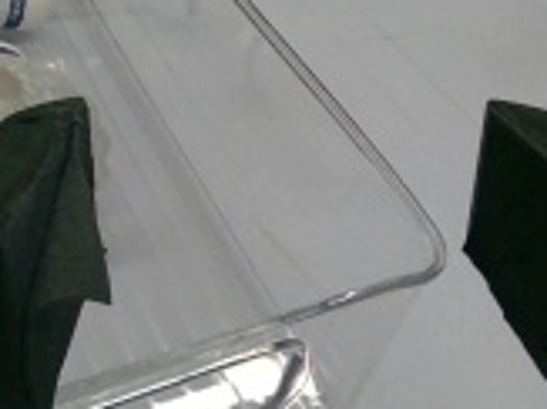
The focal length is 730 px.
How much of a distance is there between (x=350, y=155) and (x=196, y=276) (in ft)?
0.261

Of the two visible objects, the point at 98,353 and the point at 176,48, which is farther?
the point at 176,48

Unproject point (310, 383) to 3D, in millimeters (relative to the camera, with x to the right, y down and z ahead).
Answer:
(8, 42, 172)

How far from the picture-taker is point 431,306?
0.823 feet

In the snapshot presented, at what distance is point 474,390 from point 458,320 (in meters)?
0.027

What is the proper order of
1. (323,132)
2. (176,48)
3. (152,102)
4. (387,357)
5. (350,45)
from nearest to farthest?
(323,132) → (387,357) → (176,48) → (152,102) → (350,45)

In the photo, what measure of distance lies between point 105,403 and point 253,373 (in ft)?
0.112

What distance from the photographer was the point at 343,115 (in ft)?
0.607

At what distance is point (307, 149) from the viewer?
20.2 cm

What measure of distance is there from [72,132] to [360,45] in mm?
280

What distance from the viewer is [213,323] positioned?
0.227 metres

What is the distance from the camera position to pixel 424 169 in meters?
0.304

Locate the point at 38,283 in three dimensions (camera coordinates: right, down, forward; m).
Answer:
(-0.028, 0.009, 0.085)

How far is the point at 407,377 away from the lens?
0.228m

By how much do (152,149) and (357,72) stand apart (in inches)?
4.59

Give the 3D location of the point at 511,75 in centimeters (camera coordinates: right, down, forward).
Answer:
(12.0, -6.5, 37.3)

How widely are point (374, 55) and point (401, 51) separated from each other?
0.054ft

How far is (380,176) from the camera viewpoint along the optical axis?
0.173 m

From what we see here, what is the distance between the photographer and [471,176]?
308mm

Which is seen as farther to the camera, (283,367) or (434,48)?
(434,48)

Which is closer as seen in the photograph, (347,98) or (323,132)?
(323,132)

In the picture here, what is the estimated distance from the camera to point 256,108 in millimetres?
224

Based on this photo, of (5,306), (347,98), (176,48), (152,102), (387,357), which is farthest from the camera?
(347,98)
